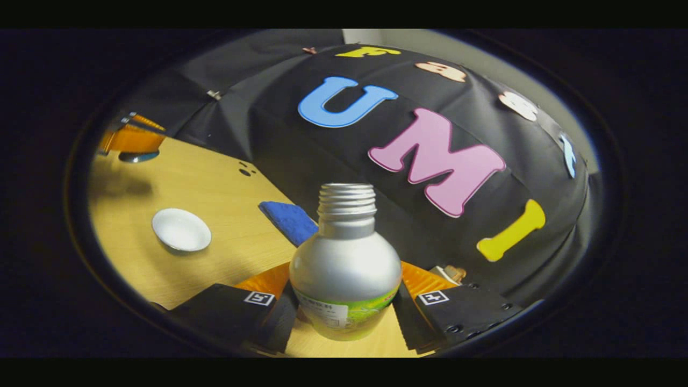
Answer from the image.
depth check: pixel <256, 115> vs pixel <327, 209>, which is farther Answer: pixel <256, 115>
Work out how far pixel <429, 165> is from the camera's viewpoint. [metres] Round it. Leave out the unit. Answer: 0.46
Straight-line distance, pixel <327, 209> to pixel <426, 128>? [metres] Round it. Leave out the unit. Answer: 0.53
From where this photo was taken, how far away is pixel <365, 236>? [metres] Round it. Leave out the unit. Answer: 0.09
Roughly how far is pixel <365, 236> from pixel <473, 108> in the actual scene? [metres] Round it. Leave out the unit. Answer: 0.67
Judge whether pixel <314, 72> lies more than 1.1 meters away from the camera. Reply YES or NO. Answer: NO
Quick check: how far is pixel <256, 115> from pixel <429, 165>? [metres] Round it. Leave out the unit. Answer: 0.63
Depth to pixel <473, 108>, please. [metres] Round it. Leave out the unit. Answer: 0.40
